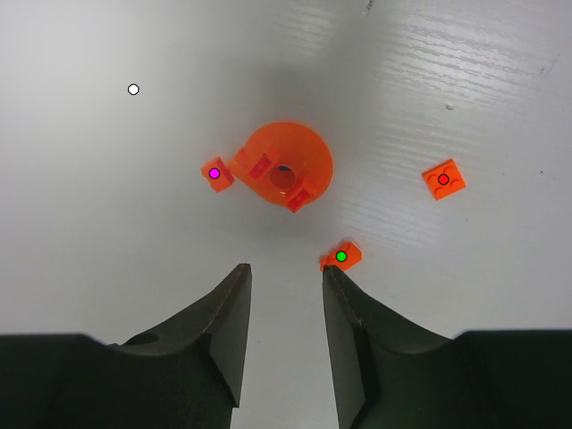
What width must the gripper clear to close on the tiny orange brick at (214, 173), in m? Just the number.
0.012

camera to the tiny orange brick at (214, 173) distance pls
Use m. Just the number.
0.185

